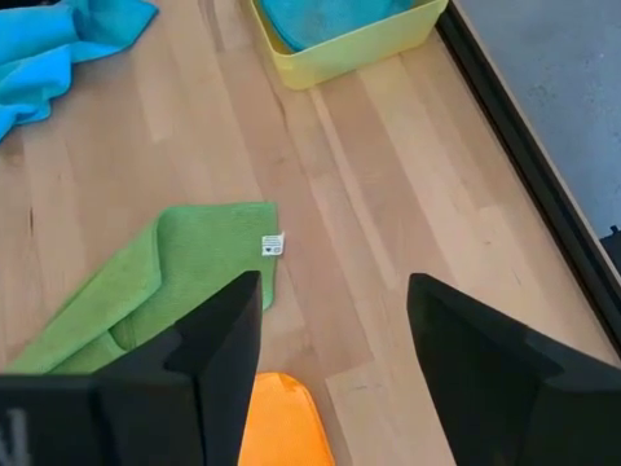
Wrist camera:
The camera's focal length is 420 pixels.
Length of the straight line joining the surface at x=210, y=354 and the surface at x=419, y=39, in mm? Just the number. 470
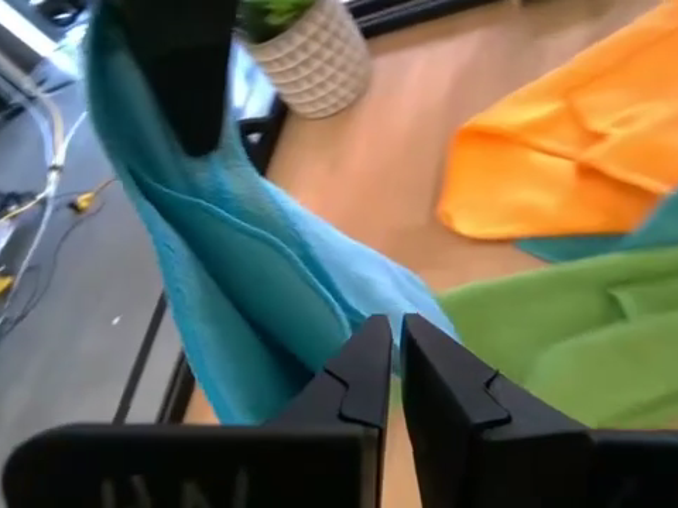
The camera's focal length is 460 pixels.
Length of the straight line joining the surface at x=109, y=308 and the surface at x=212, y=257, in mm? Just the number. 2397
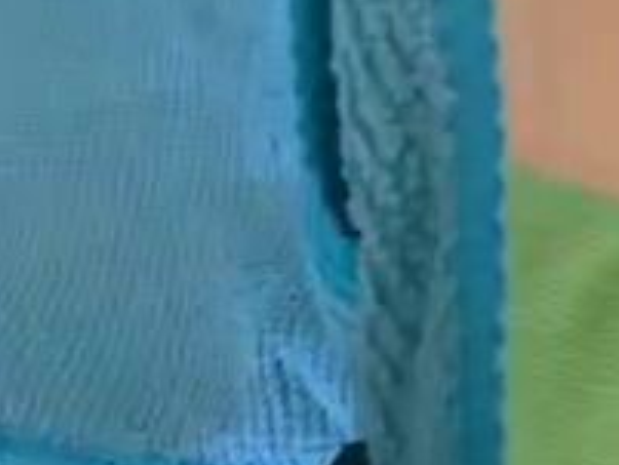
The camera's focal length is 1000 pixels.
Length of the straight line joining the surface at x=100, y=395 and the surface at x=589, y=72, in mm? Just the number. 108
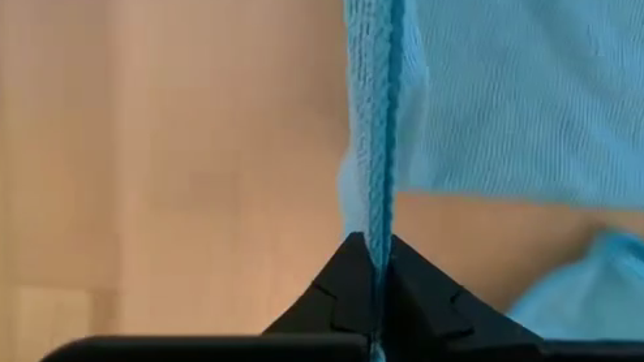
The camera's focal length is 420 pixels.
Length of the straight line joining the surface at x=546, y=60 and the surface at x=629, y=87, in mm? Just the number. 39
